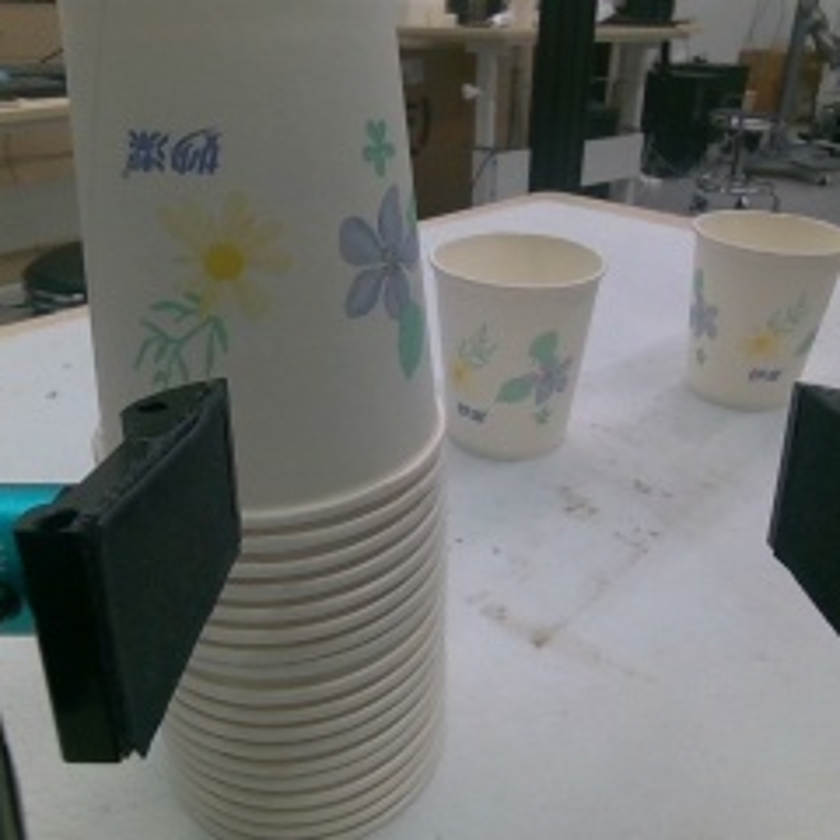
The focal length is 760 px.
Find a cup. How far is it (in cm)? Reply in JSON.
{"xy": [495, 334], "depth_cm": 29.3}
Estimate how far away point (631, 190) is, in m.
2.92
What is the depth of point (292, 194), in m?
0.11
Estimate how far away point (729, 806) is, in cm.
18.6
